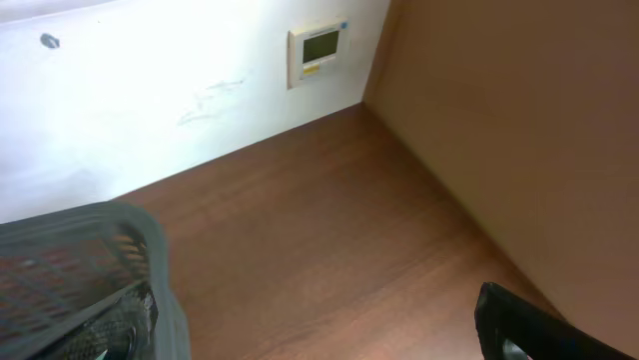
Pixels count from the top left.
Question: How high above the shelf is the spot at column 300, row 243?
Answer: 0 millimetres

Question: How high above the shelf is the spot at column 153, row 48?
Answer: 292 millimetres

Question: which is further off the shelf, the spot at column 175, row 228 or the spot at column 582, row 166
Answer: the spot at column 582, row 166

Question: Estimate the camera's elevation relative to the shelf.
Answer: 596 millimetres

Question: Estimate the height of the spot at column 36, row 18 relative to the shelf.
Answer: 363 millimetres

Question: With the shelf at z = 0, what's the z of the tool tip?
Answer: 498 millimetres

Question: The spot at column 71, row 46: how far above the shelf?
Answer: 323 millimetres

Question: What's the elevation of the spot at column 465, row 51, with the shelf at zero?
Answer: 271 millimetres

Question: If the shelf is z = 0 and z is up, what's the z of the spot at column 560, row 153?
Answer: 238 millimetres

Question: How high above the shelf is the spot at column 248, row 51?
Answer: 245 millimetres

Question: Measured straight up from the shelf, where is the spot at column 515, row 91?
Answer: 269 millimetres

